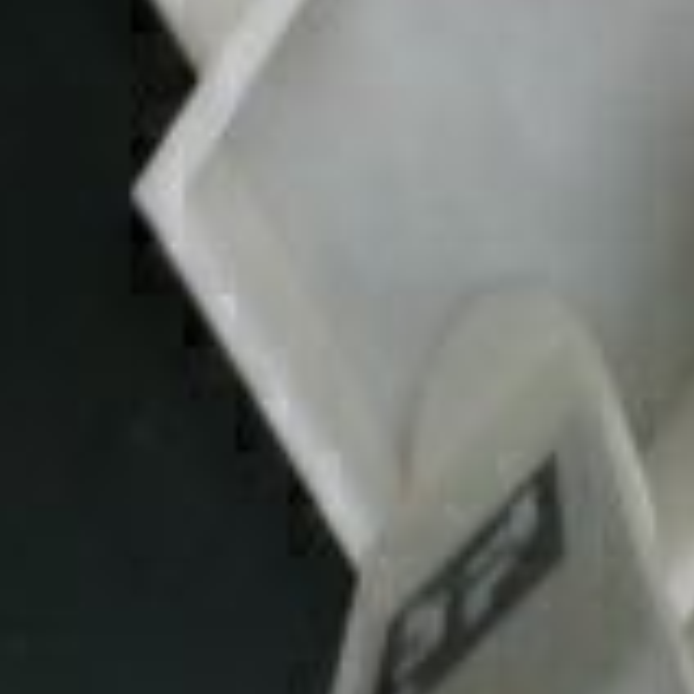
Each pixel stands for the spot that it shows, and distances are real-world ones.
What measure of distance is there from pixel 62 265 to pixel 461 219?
58 millimetres

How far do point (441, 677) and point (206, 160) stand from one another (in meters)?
0.06

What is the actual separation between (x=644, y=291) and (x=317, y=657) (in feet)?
0.20

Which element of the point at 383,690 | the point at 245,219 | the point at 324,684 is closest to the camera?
the point at 383,690

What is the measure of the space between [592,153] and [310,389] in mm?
48

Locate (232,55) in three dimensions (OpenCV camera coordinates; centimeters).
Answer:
(-1.3, -2.0, 12.9)

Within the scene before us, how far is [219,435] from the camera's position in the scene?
0.16 meters

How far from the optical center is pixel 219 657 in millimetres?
169

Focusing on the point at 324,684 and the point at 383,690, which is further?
the point at 324,684

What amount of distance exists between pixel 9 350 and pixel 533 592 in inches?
3.90

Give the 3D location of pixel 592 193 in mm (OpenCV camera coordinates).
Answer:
(37, -13, 154)

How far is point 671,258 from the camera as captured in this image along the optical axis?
155 millimetres

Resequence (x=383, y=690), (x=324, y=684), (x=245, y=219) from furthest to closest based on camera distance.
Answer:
1. (x=324, y=684)
2. (x=245, y=219)
3. (x=383, y=690)

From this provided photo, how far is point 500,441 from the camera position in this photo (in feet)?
0.42

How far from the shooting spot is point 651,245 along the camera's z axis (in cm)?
15.5

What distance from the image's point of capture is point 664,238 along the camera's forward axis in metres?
0.15

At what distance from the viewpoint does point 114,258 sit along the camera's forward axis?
0.522ft

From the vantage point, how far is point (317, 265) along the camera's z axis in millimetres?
158

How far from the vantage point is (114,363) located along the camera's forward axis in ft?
0.53

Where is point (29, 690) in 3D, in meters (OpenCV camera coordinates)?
(-0.049, 0.030, 0.171)

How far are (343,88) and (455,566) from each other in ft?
0.19

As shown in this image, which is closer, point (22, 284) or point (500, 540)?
point (500, 540)
